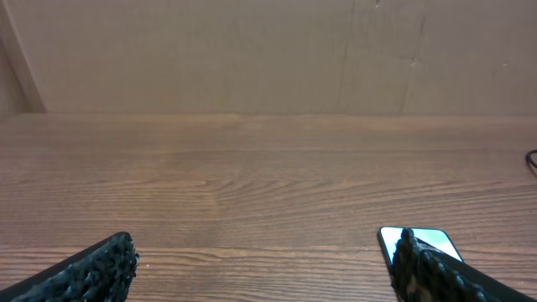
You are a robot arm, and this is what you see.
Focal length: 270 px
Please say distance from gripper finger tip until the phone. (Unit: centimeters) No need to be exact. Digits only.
28

